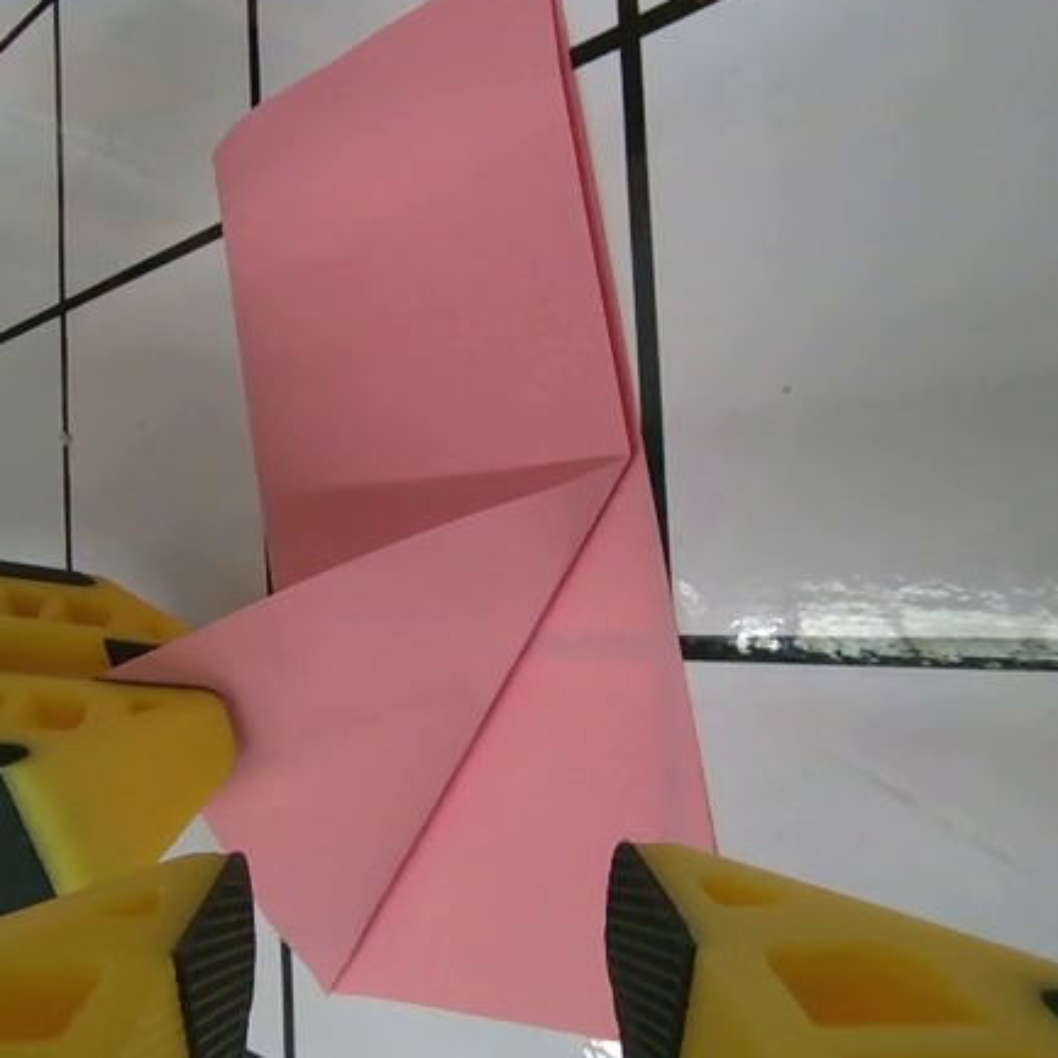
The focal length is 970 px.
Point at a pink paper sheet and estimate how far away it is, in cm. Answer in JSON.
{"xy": [455, 690], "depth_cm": 17.6}
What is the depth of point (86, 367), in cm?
28.4
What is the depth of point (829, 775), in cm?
13.5
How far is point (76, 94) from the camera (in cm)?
28.9
